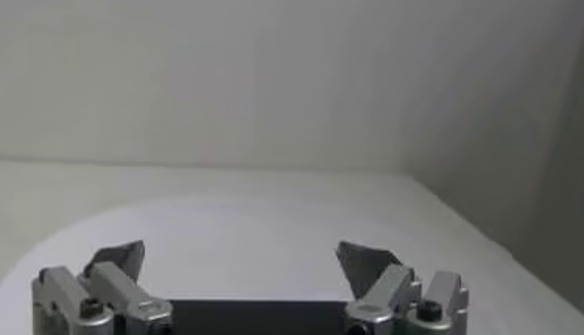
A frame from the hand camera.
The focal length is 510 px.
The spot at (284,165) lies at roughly 649 mm from the camera.
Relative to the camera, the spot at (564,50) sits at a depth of 668 mm.
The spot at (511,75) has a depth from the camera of 666 mm.
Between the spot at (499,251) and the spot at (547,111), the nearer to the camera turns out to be the spot at (499,251).
